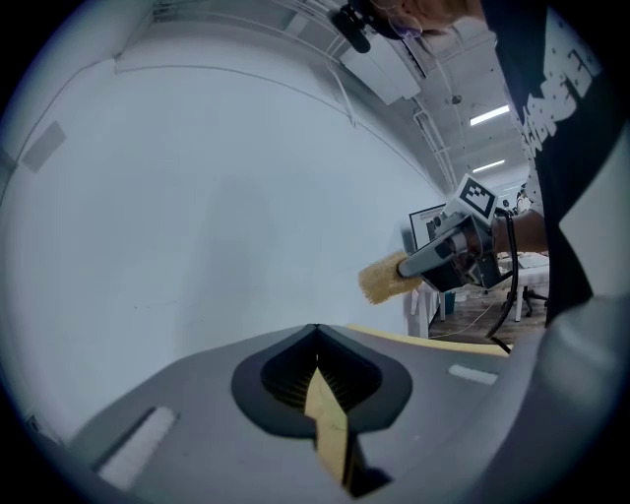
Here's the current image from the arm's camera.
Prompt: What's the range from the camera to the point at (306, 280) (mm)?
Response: That's 530 mm.

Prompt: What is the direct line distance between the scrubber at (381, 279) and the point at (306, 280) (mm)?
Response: That's roughly 358 mm.

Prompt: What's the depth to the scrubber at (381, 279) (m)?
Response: Somewhere near 0.201 m.

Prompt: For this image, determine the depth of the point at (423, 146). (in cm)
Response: 225.5 cm or so.

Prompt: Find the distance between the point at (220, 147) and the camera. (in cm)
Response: The depth is 39.9 cm.

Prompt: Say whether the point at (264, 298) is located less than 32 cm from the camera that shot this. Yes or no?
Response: No.

